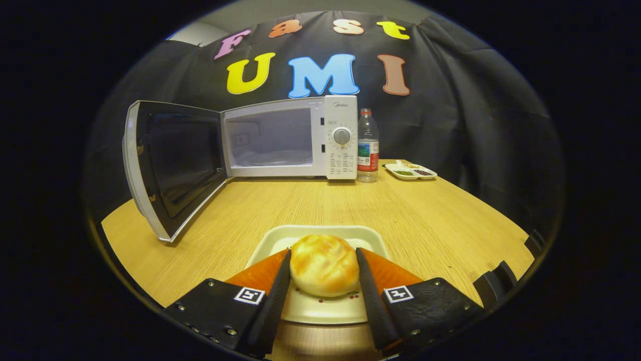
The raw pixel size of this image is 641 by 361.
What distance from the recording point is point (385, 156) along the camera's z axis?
0.743 meters

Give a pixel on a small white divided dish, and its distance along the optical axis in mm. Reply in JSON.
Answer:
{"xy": [410, 171], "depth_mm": 475}

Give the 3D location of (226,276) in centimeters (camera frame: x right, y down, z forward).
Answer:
(-13.1, 13.5, 15.7)

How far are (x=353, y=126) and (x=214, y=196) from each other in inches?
16.35

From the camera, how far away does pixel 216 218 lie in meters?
0.280

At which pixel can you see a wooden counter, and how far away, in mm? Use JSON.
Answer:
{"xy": [310, 205], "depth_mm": 334}

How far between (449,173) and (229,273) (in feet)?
3.217

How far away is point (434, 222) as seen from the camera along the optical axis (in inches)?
9.89

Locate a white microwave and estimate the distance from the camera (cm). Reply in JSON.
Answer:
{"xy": [290, 137], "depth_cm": 42.3}

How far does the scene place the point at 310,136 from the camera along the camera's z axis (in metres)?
0.412

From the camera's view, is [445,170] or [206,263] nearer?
[206,263]

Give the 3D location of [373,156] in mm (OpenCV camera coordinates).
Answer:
(125, -92, 407)

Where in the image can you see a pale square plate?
[321, 308]

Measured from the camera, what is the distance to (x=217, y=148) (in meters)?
0.385

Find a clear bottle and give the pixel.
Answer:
(368,148)

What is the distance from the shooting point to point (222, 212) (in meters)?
0.305

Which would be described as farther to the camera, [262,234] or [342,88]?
[342,88]

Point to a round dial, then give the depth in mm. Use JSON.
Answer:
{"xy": [342, 136], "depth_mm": 361}

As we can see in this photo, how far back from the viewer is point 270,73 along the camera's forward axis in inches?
23.91

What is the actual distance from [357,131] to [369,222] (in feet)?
0.787

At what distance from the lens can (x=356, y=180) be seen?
44.3 cm

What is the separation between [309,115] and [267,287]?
41.0 cm

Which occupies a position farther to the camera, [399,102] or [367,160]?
[399,102]
